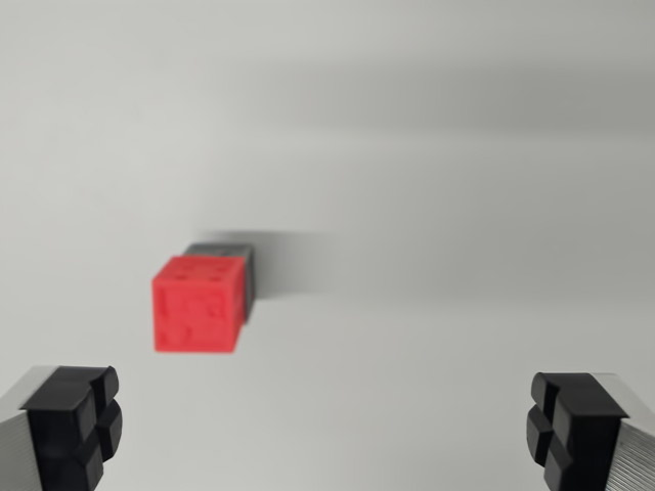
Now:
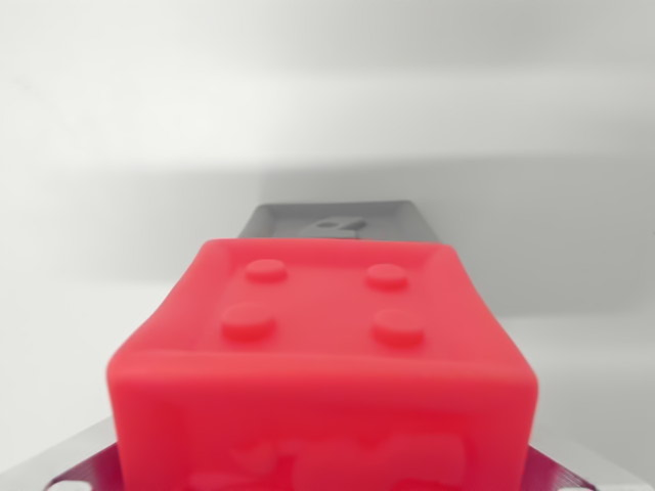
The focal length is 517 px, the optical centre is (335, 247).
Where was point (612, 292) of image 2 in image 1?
[335, 281]
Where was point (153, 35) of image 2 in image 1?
[149, 180]
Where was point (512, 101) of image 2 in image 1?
[287, 207]
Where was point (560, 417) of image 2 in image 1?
[320, 334]
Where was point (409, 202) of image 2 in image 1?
[251, 244]
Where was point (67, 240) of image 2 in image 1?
[112, 257]
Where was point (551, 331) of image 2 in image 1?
[312, 297]
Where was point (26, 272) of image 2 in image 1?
[94, 270]
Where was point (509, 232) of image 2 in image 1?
[291, 256]
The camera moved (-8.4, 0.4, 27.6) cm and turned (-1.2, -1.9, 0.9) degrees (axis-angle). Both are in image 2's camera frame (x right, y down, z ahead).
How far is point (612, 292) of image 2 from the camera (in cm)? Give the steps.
Match in image 1: (335, 281)
Lens distortion: small
Without the rotation = (335, 281) rotated by (1.2, 1.9, -0.9) degrees = (353, 270)
Parallax in x = 353 - 612 = -259 px
Pixels from centre = 353 - 335 = 18 px
Depth = (focal length × move right - pixels from centre × move ahead) / parallax = (517 × (-8.4) - 18 × 27.6) / (-259) = (-4342.8 - 496.8) / (-259) = -4839.6 / (-259) = 18.7 cm
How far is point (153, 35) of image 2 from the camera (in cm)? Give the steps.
Match in image 1: (149, 180)
Lens distortion: small
Without the rotation = (149, 180) rotated by (1.2, 1.9, -0.9) degrees = (167, 173)
Parallax in y = 173 - 35 = 138 px
Pixels from centre = 173 - 247 = -74 px
Depth = (focal length × move down - pixels from centre × move ahead) / parallax = (517 × 0.4 - (-74) × 27.6) / 138 = (206.8 - (-2042.4)) / 138 = 2249.2 / 138 = 16.3 cm
